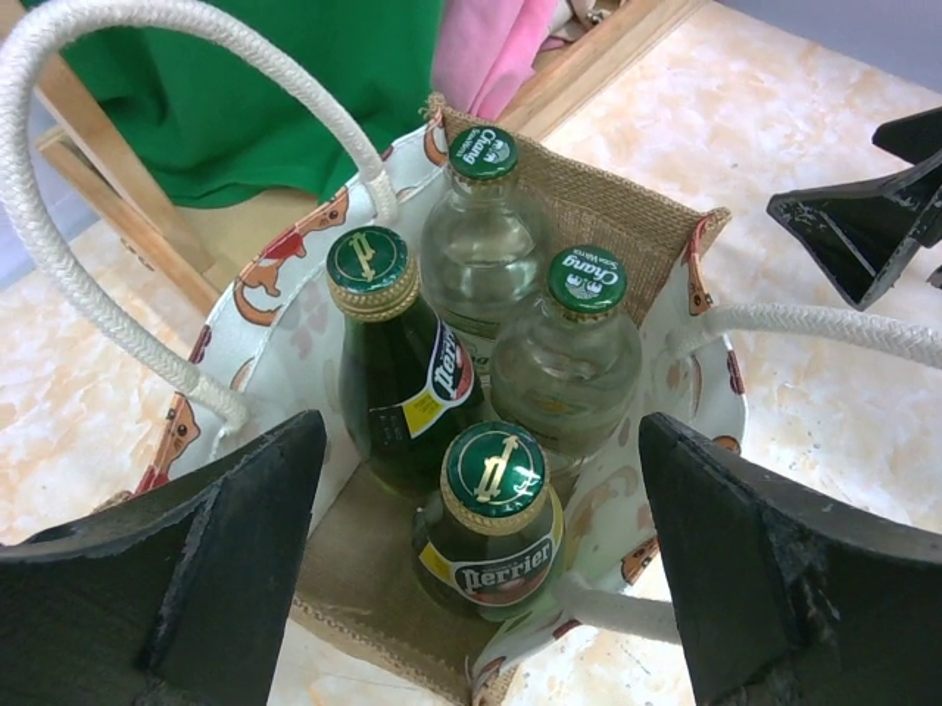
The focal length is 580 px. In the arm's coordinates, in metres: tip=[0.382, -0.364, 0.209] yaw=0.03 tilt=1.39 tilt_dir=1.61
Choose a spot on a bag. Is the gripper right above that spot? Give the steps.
Bag: at (259, 366)
Going straight down, the gripper lands at: (482, 427)
Gap right in the picture: about -0.093 m
Gap up in the picture: about 0.052 m
Picture right, in the arm's axes = (cos(yaw), sin(yaw)) = (cos(0.03), sin(0.03)) = (1.000, 0.030)
Picture up, in the arm's axes = (-sin(yaw), cos(yaw)) = (-0.030, 1.000)
Move = gap right * picture right + gap up * picture up = -0.093 * (1.000, 0.030) + 0.052 * (-0.030, 1.000) = (-0.095, 0.049) m
New position = tip + move = (0.382, -0.364) + (-0.095, 0.049) = (0.287, -0.315) m
Distance to move = sqrt((-0.095)^2 + 0.049^2) = 0.107 m
Lined up (within 0.02 m)? 0.107 >= 0.02, so no
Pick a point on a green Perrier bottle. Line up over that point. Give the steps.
Green Perrier bottle: at (409, 389)
Going straight down, the gripper lands at: (482, 427)
Gap right in the picture: about -0.032 m
Gap up in the picture: about 0.038 m
Picture right, in the arm's axes = (cos(yaw), sin(yaw)) = (cos(0.03), sin(0.03)) = (1.000, 0.030)
Picture up, in the arm's axes = (-sin(yaw), cos(yaw)) = (-0.030, 1.000)
Move = gap right * picture right + gap up * picture up = -0.032 * (1.000, 0.030) + 0.038 * (-0.030, 1.000) = (-0.033, 0.037) m
New position = tip + move = (0.382, -0.364) + (-0.033, 0.037) = (0.349, -0.327) m
Distance to move = sqrt((-0.033)^2 + 0.037^2) = 0.050 m
Lined up to begin with (within 0.02 m)? 0.050 >= 0.02, so no
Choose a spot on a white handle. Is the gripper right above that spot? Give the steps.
White handle: at (66, 25)
Going straight down, the gripper lands at: (482, 427)
Gap right in the picture: about -0.098 m
Gap up in the picture: about 0.082 m
Picture right, in the arm's axes = (cos(yaw), sin(yaw)) = (cos(0.03), sin(0.03)) = (1.000, 0.030)
Picture up, in the arm's axes = (-sin(yaw), cos(yaw)) = (-0.030, 1.000)
Move = gap right * picture right + gap up * picture up = -0.098 * (1.000, 0.030) + 0.082 * (-0.030, 1.000) = (-0.100, 0.079) m
New position = tip + move = (0.382, -0.364) + (-0.100, 0.079) = (0.282, -0.285) m
Distance to move = sqrt((-0.100)^2 + 0.079^2) = 0.127 m
Lined up (within 0.02 m)? 0.127 >= 0.02, so no
